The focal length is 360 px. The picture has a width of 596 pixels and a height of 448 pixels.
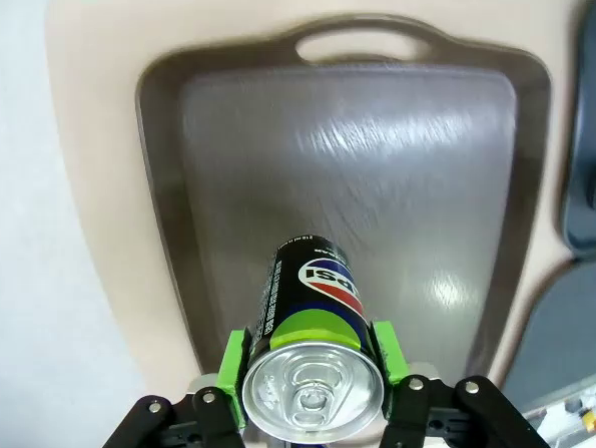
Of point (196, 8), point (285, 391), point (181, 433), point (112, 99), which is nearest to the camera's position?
point (181, 433)

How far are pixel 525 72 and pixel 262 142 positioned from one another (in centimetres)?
19.7

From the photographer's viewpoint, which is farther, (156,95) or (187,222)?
(187,222)

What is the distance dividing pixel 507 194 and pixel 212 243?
240 mm

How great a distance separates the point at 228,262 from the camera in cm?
27.8

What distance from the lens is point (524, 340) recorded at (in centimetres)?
33.8

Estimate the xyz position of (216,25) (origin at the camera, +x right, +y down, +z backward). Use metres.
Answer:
(-0.053, -0.128, -0.207)

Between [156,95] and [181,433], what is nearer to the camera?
[181,433]

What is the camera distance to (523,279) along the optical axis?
1.002ft

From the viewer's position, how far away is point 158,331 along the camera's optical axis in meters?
0.31

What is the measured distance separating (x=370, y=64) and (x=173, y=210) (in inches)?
6.54

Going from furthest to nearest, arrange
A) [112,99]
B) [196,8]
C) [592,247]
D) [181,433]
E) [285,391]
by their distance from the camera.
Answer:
[592,247]
[112,99]
[196,8]
[285,391]
[181,433]

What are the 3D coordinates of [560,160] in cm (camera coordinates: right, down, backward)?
(22.8, -5.7, -25.5)

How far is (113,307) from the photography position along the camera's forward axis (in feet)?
0.97

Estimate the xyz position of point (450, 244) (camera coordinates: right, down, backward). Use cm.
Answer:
(12.5, 1.6, -28.1)

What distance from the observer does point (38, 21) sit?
0.19 meters

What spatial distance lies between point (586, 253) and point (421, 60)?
0.27 meters

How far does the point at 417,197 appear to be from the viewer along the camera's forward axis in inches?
10.33

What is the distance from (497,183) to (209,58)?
0.759 ft

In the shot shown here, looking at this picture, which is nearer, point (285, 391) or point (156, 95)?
point (285, 391)

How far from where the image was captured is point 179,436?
91 millimetres

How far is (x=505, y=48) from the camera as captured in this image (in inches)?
7.65

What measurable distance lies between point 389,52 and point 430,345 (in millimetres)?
268
